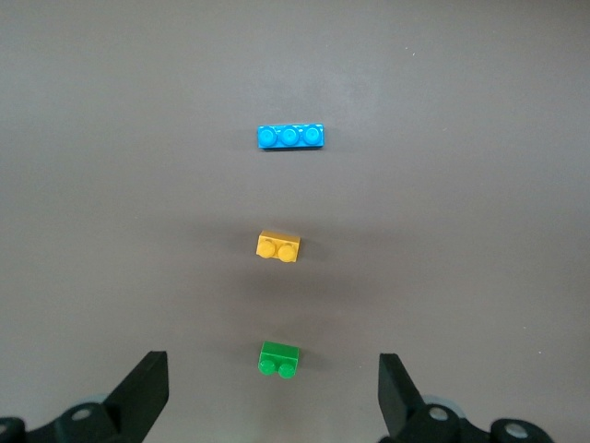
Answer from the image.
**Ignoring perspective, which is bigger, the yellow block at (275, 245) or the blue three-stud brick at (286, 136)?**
blue three-stud brick

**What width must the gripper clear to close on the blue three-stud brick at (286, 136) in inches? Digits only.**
1.2

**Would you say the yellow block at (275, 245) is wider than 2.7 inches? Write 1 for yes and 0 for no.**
0

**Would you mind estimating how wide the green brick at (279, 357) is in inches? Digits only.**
2.4

